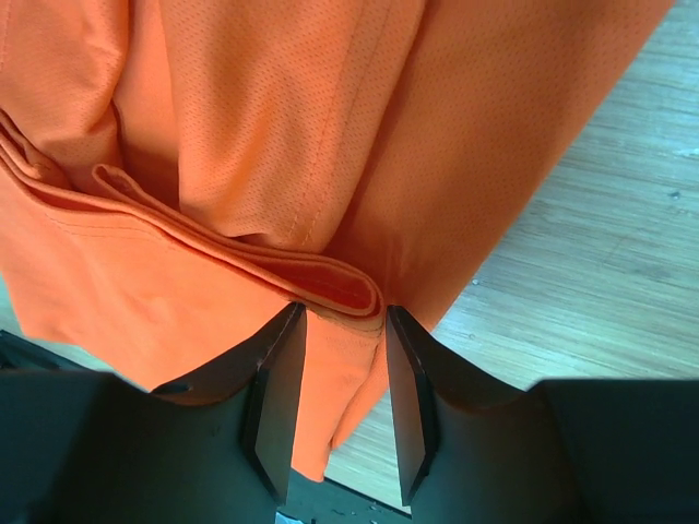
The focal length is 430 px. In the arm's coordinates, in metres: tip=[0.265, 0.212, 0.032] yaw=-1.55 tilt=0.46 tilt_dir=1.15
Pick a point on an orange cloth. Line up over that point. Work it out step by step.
Orange cloth: at (328, 289)
Going straight down, the gripper lands at: (343, 313)
Gap right in the image ~ -0.006 m
Gap up in the image ~ 0.007 m
Image right, in the arm's axes = (cos(yaw), sin(yaw)) = (cos(-1.55), sin(-1.55)) = (0.021, -1.000)
Image up, in the arm's axes = (-sin(yaw), cos(yaw)) = (1.000, 0.021)
Move = gap right * image right + gap up * image up = -0.006 * (0.021, -1.000) + 0.007 * (1.000, 0.021) = (0.007, 0.006) m
Goal = tip + move = (0.265, 0.212) + (0.007, 0.006) = (0.272, 0.218) m
Distance to move = sqrt(0.007**2 + 0.006**2) = 0.009 m
Lined up before the move (within 0.02 m)? 0.009 < 0.02, so yes
